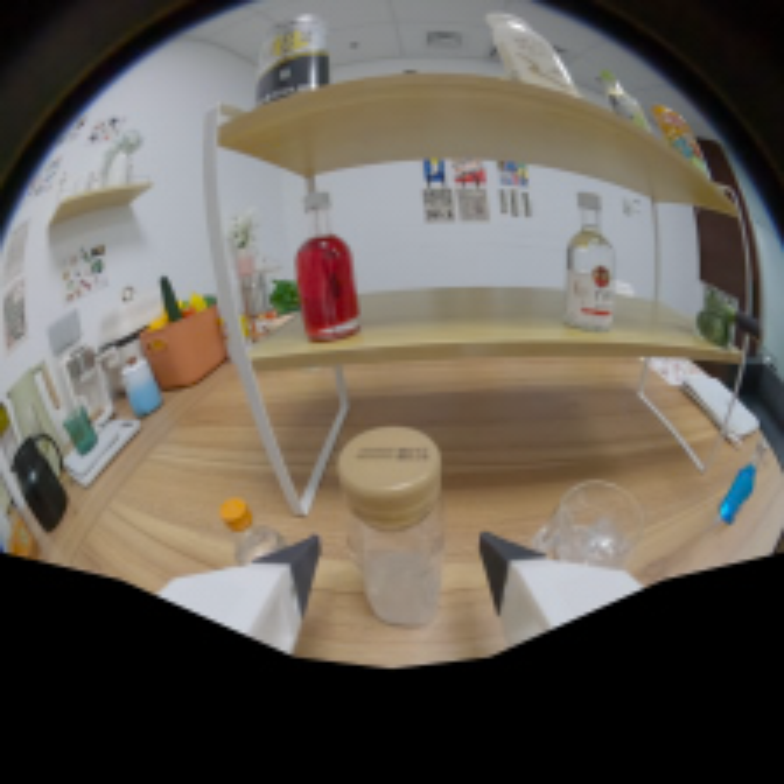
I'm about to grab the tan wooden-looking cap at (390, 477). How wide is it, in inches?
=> 1.3
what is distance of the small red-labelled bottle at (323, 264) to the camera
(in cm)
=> 17.2
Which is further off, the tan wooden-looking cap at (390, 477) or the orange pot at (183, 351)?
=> orange pot
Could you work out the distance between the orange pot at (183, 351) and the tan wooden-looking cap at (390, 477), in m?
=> 0.635
